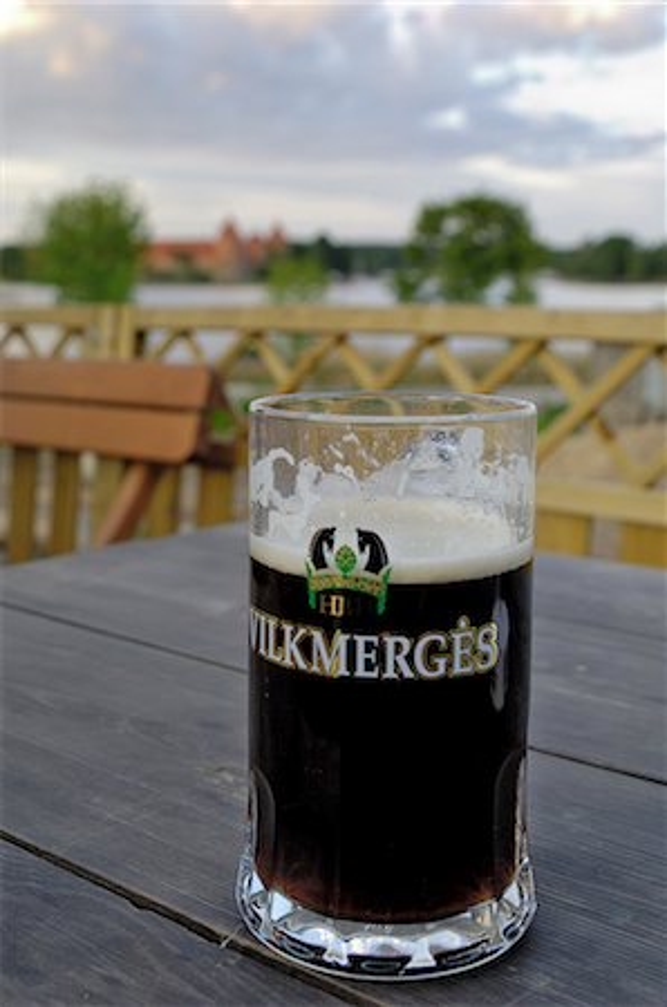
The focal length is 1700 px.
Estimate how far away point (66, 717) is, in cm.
67.1
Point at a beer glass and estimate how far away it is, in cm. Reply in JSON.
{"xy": [390, 679], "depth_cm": 45.7}
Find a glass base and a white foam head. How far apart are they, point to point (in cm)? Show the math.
Glass base: pixel (388, 938), depth: about 46.6 cm
White foam head: pixel (401, 509), depth: about 47.5 cm
Offset in the image plane: about 11.8 cm
Depth offset = 47.5 - 46.6 = 0.9 cm
Straight-line distance = sqrt(offset in the image plane^2 + depth offset^2) = sqrt(11.8^2 + 0.9^2) = 11.8 cm
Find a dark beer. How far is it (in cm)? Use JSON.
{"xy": [386, 735], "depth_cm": 46.1}
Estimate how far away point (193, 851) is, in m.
0.537
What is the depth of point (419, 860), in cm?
46.7
